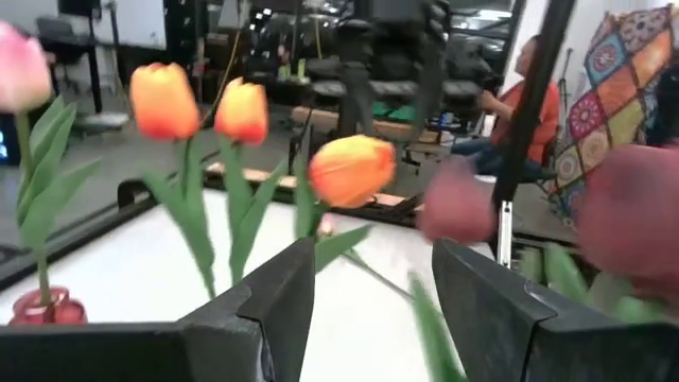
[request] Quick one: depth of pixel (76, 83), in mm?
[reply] 4067
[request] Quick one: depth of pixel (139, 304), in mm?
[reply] 472
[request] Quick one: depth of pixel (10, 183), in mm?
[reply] 2517
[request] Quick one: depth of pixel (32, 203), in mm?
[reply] 222
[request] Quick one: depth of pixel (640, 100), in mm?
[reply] 2408
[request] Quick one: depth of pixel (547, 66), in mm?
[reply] 629
